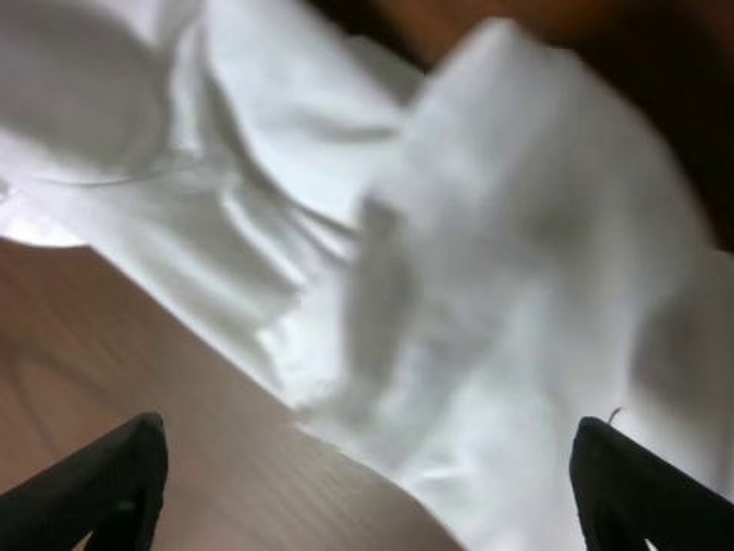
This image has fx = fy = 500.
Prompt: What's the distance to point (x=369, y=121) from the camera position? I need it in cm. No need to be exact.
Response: 14 cm

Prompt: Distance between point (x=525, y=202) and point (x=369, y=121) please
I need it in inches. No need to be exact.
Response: 2 in

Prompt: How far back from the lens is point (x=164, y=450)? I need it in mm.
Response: 98 mm

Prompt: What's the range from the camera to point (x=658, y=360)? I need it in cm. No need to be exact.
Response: 11 cm

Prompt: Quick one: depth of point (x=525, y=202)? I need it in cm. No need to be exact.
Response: 11 cm

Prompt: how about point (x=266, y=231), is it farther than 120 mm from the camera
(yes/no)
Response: Yes

